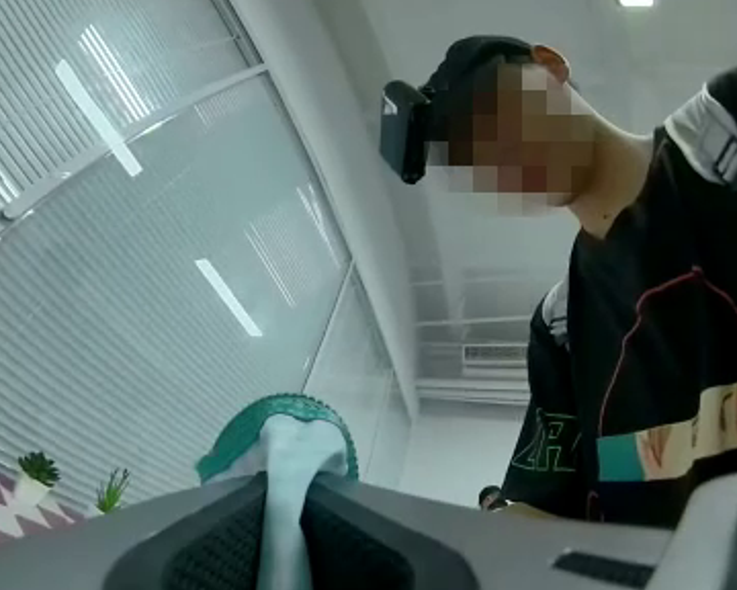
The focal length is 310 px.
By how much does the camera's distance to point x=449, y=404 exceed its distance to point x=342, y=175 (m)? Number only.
1.88
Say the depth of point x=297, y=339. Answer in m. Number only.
1.23
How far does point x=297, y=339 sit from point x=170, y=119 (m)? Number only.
0.91
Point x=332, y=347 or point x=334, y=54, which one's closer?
point x=332, y=347
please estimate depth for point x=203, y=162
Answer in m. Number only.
0.79
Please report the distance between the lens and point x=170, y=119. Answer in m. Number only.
0.67
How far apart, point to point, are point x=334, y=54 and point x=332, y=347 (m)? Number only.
1.95
